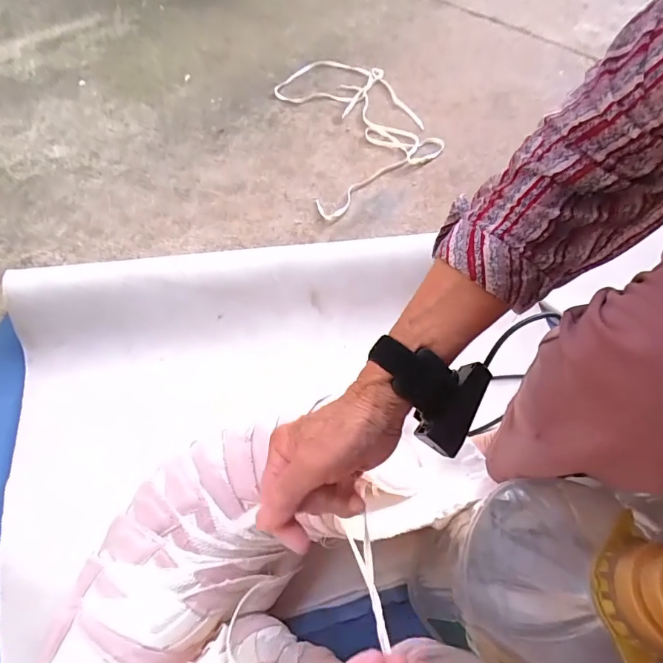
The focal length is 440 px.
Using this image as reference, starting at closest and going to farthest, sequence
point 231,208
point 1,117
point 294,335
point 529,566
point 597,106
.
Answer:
point 597,106, point 529,566, point 294,335, point 231,208, point 1,117

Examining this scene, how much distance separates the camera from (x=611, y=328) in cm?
20.4

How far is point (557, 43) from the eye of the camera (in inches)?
54.52

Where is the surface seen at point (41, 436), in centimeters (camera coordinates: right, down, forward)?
(-39.5, 14.3, 60.7)

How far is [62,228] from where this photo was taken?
0.862 metres

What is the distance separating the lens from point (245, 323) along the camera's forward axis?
0.693 metres

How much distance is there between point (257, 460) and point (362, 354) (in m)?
0.313

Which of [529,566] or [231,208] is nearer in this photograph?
[529,566]

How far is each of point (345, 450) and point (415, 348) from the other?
0.079m

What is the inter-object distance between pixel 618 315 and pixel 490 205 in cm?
11.2

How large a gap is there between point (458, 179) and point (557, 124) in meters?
0.692

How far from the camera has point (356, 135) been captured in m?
1.032

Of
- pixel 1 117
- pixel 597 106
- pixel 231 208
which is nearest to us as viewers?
pixel 597 106

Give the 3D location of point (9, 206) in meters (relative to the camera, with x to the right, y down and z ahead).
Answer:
(-0.653, -0.254, 0.897)

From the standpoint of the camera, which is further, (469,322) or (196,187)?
(196,187)

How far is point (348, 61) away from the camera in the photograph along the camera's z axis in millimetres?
1271

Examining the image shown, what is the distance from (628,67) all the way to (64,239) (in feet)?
2.982

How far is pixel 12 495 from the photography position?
1.855 feet

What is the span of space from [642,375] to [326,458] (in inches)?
6.78

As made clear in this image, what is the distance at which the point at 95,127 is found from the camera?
106.6 cm

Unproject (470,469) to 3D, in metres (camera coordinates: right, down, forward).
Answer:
(0.151, 0.150, 0.481)

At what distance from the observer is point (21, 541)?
1.728ft
